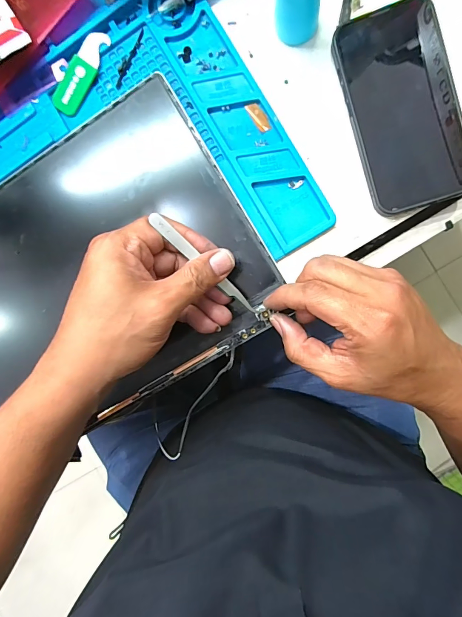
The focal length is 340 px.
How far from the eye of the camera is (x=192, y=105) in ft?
0.933

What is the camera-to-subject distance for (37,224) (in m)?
0.794

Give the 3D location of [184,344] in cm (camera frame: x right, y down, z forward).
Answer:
(-4.1, 3.1, 29.8)

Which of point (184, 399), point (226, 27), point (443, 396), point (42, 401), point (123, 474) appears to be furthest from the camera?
point (184, 399)

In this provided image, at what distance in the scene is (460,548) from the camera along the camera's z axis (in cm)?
18.1

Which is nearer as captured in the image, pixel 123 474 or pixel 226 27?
pixel 226 27

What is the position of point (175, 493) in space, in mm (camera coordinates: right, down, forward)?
(-44, 145, 268)

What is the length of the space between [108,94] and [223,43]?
4.16 inches

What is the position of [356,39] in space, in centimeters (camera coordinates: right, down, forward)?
(9.5, -20.3, 25.7)

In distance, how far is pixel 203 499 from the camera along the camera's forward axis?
0.256 m

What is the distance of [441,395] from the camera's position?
0.240 m

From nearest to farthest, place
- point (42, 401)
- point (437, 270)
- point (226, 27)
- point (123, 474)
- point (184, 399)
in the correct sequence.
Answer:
point (42, 401) → point (226, 27) → point (123, 474) → point (184, 399) → point (437, 270)

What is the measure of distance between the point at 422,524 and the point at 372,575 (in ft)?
0.139

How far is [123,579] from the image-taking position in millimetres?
225

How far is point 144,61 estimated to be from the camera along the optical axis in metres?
0.288

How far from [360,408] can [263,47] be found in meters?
0.384

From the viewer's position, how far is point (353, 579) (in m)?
0.186

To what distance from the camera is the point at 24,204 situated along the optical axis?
74.2 centimetres

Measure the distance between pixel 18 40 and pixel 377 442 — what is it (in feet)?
1.472

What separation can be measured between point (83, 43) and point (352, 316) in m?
0.309

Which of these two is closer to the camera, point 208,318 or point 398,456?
point 208,318

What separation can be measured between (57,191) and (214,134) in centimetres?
62.0

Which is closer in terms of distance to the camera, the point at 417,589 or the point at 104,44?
the point at 417,589
